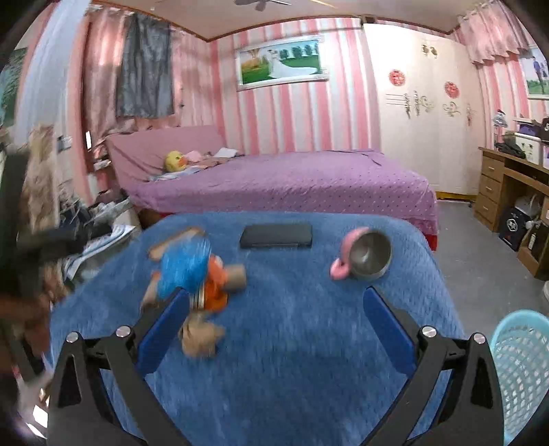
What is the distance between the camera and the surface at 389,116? Approximately 1.833 meters.
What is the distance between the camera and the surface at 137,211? Approximately 1.435 meters.
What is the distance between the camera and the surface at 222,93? Approximately 2.753 meters.
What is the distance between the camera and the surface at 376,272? Approximately 0.302 meters.
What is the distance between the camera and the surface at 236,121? Approximately 2.913 meters.
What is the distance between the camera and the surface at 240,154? Approximately 3.032 meters.
